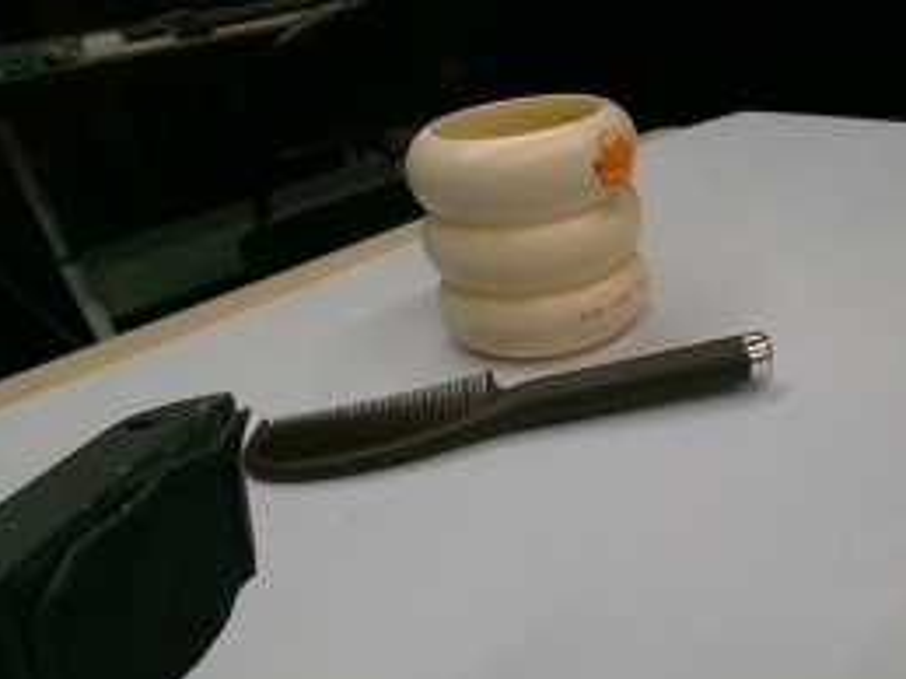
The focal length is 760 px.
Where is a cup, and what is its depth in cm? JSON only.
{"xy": [519, 162], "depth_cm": 29.6}
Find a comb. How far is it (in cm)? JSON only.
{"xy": [404, 428], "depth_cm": 29.8}
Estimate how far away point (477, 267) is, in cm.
32.0
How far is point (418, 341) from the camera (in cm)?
38.1
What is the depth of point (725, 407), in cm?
29.8
